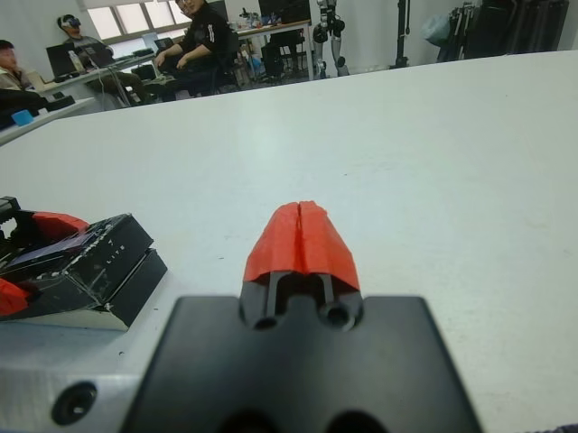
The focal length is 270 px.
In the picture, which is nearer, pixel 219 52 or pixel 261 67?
pixel 219 52

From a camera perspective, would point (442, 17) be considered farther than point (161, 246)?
Yes

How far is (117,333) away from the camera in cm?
15.3

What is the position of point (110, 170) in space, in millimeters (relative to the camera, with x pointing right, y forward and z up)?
(-256, 368, 87)

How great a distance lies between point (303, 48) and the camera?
2.84m

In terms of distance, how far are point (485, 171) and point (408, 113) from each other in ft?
0.57

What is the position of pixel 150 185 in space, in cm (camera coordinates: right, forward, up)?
(-16.7, 30.5, 5.5)

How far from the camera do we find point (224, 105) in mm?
554

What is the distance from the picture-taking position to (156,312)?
16.1 cm

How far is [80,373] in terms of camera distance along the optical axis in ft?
0.45

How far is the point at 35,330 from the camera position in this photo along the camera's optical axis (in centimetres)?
16.4

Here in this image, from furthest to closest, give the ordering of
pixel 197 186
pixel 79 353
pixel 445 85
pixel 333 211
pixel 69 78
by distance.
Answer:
pixel 69 78 → pixel 445 85 → pixel 197 186 → pixel 333 211 → pixel 79 353

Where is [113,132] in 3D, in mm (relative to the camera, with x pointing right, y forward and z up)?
(-364, 528, 200)

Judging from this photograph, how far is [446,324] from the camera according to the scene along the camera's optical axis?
0.13 meters

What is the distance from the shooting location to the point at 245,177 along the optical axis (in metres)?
0.28

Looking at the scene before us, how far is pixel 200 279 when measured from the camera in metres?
0.18

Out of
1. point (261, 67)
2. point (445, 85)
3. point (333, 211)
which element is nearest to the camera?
point (333, 211)

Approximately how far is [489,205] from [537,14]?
2466 millimetres

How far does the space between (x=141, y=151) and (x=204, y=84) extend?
221.5cm

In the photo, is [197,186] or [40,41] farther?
[40,41]

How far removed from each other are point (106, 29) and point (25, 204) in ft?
12.29

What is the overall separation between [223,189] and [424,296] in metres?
0.20

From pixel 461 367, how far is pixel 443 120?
0.30 metres
